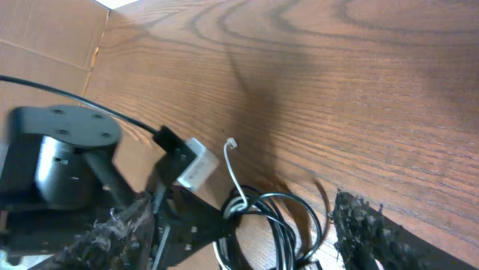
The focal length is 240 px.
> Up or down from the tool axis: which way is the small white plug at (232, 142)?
Down.
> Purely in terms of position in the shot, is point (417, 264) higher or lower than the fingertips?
Lower.
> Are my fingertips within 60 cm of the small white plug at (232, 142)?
Yes.
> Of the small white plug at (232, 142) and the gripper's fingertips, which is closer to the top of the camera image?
The small white plug at (232, 142).
